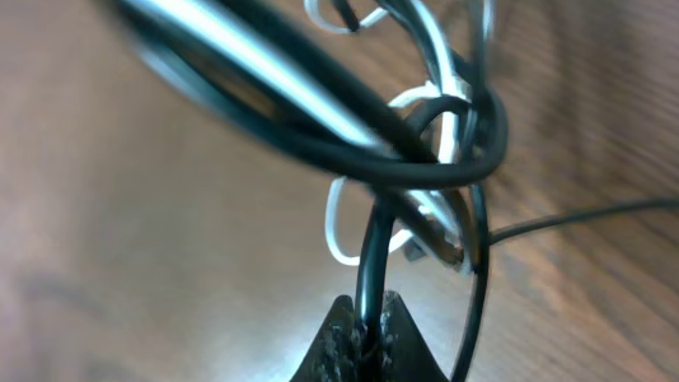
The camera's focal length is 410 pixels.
greater camera distance (the spot at column 497, row 233, the spot at column 149, row 376)	spot at column 149, row 376
the spot at column 134, row 331 depth beyond the spot at column 547, row 134 (mm)	73
the spot at column 630, row 302 camera depth (mm)	185
Distance (the spot at column 497, row 233, the spot at column 149, row 376) (mm)	236
